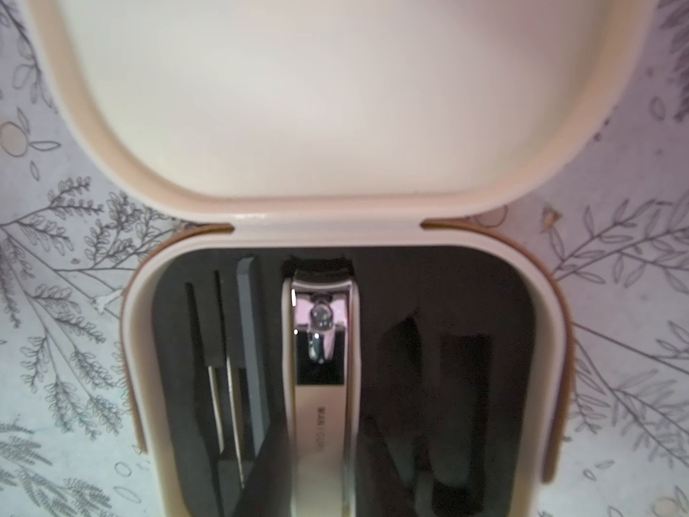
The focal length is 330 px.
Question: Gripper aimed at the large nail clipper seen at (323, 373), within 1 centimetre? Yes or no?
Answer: no

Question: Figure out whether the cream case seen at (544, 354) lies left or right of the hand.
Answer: right

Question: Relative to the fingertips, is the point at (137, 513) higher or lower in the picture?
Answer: lower

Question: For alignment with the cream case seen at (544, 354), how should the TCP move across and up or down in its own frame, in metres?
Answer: 0.061 metres to the right / 0.025 metres up

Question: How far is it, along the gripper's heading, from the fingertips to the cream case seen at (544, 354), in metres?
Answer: 0.008 metres

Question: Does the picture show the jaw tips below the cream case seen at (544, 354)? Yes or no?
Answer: yes

